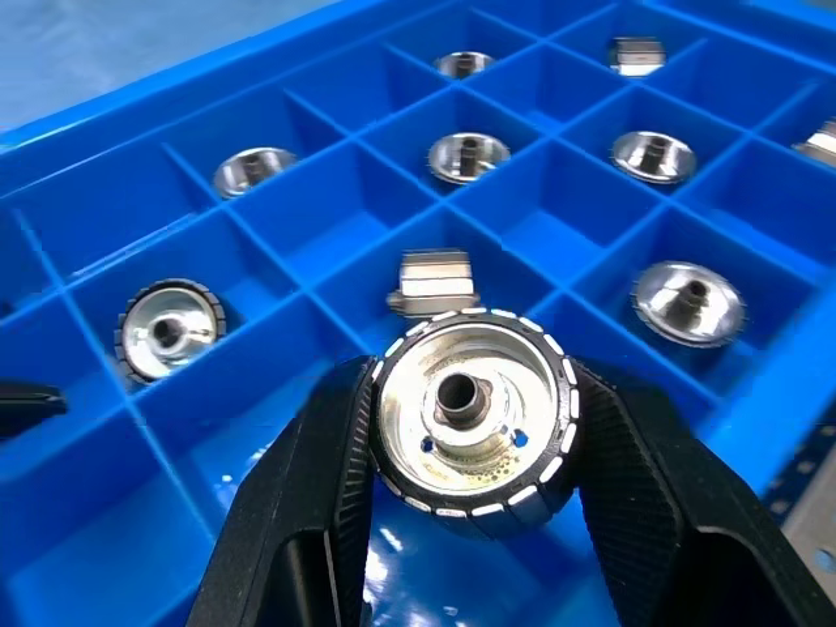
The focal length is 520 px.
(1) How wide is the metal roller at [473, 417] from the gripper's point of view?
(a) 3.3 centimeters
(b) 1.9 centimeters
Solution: (a)
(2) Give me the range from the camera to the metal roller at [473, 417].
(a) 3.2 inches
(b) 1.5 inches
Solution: (a)
